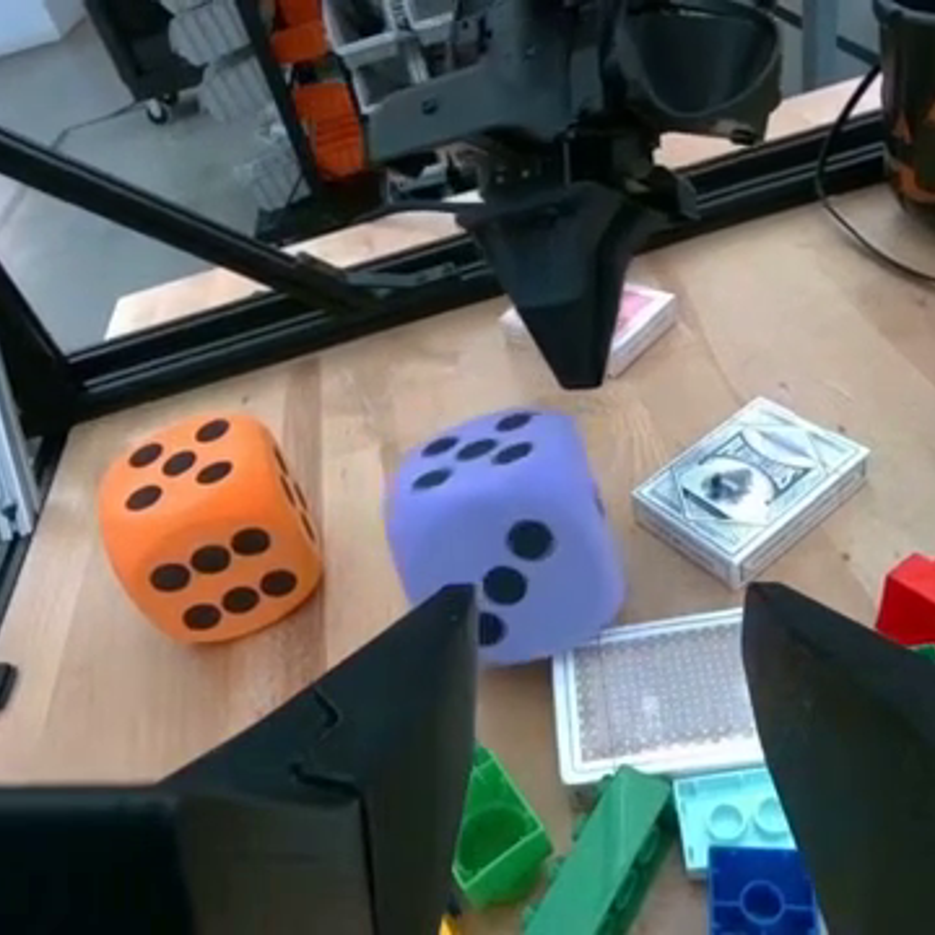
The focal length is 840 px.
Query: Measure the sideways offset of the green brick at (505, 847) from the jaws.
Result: left 1.9 centimetres
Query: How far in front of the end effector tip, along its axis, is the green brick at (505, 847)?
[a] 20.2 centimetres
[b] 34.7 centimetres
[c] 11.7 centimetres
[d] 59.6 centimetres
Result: [c]
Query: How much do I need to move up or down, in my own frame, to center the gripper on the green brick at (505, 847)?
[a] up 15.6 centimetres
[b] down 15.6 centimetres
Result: [b]
